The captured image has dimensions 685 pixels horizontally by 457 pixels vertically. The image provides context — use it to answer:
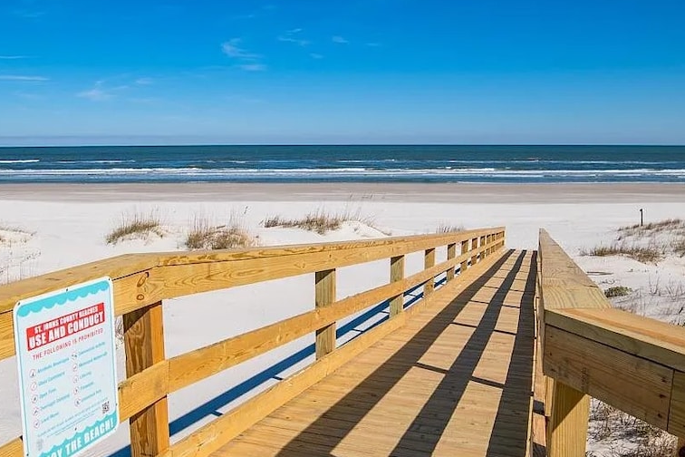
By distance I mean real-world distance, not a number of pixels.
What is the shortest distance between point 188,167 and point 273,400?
198ft

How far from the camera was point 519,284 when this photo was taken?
11219 mm

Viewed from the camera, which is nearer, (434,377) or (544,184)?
(434,377)

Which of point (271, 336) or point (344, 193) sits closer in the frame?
point (271, 336)

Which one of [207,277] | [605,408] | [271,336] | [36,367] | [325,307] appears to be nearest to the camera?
[36,367]

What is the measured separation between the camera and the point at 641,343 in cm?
150

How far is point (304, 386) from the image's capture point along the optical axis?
15.2ft

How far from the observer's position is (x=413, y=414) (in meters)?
4.27

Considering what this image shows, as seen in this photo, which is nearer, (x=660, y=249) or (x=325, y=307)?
(x=325, y=307)

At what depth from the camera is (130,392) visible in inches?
102

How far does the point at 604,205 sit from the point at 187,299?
80.3 feet

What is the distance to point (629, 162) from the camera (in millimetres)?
76071

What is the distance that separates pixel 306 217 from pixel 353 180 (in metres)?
26.6

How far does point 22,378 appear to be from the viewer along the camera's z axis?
2.02 meters

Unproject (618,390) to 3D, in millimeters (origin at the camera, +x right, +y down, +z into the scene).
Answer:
(651, 384, 1565)

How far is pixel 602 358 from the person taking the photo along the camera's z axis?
161 centimetres

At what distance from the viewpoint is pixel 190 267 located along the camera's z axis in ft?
10.1

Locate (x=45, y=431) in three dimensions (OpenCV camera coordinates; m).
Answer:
(-1.01, 0.69, 2.13)

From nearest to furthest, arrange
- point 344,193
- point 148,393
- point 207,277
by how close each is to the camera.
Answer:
point 148,393 → point 207,277 → point 344,193

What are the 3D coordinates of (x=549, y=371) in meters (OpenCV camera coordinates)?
(0.56, 0.39, 1.80)

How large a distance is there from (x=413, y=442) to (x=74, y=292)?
2309 millimetres

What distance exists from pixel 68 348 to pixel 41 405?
8.2 inches

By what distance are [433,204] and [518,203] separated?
4942 mm
